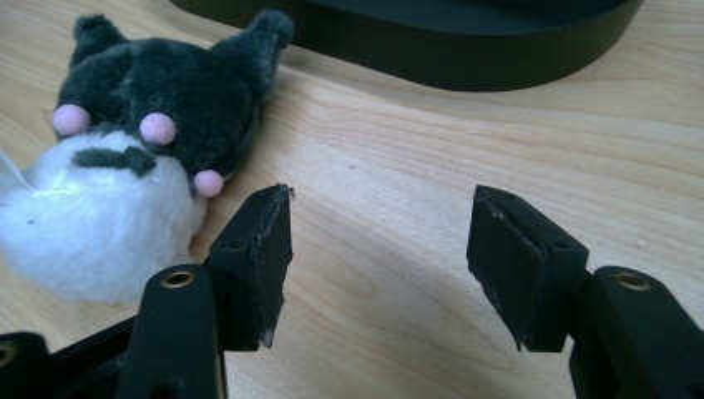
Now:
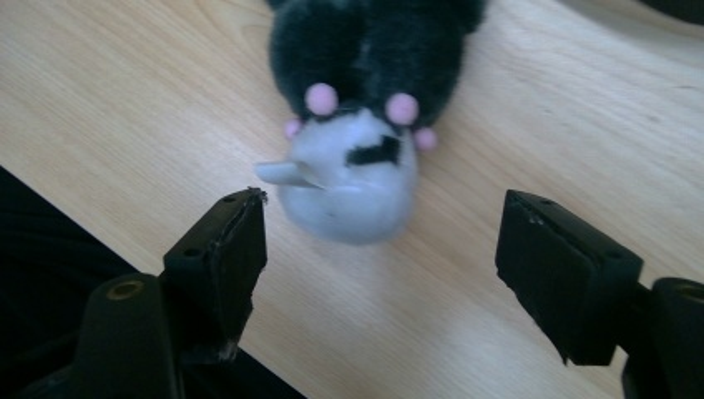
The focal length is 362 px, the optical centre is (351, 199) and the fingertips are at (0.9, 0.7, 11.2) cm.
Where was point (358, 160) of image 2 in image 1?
[84, 162]
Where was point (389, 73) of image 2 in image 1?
[146, 98]
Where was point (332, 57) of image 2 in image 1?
[93, 87]
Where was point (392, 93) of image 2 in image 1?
[148, 114]
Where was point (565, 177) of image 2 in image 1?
[380, 223]
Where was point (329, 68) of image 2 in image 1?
[88, 98]
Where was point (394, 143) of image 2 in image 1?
[145, 158]
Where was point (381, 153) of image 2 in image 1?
[119, 161]
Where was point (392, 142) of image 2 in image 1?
[140, 154]
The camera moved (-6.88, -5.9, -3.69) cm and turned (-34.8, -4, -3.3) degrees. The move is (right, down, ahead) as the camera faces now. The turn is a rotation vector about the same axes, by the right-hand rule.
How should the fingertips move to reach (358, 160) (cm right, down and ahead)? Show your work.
In image 1: (84, 162)
Lens distortion: small
Without the rotation = (84, 162) rotated by (34.8, 4, 3.3) degrees = (56, -122)
Disparity in x = 56 − 358 = -302 px
Pixels from centre = 56 − 351 = -295 px
Depth = (focal length × move right − pixels from centre × move ahead) ÷ disparity = (362 × (-6.88) − (-295) × (-3.69)) ÷ (-302) = (-2490.56 − 1088.55) ÷ (-302) = -3579.11 ÷ (-302) = 11.9 cm
Right of the camera = (x − centre x) × depth ÷ focal length = (358 − 351) × 11.9 ÷ 362 = 0.2 cm
Down from the camera = (y − centre y) × depth ÷ focal length = (160 − 199) × 11.9 ÷ 362 = -1.3 cm
Offset = (right, down, depth) − fingertips = (0.2, -1.3, 11.9) − (0.9, 0.7, 11.2) = (-0.7, -2.0, 0.7) cm
Would closing now pinch that exact spot? maybe
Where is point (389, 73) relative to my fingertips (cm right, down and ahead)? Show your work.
In image 1: (146, 98)
Lens distortion: small
Without the rotation = (146, 98) rotated by (34.8, 4, 3.3) degrees = (102, -243)
Disparity in y = -243 − 73 = -316 px
Pixels from centre = -243 − 199 = -442 px
Depth = (focal length × move down − pixels from centre × move ahead) ÷ disparity = (362 × (-5.9) − (-442) × (-3.69)) ÷ (-316) = (-2135.8 − 1630.98) ÷ (-316) = -3766.78 ÷ (-316) = 11.9 cm
Right of the camera = (x − centre x) × depth ÷ focal length = (389 − 351) × 11.9 ÷ 362 = 1.2 cm
Down from the camera = (y − centre y) × depth ÷ focal length = (73 − 199) × 11.9 ÷ 362 = -4.1 cm
Offset = (right, down, depth) − fingertips = (1.2, -4.1, 11.9) − (0.9, 0.7, 11.2) = (0.3, -4.8, 0.7) cm
Would closing now pinch that exact spot? no
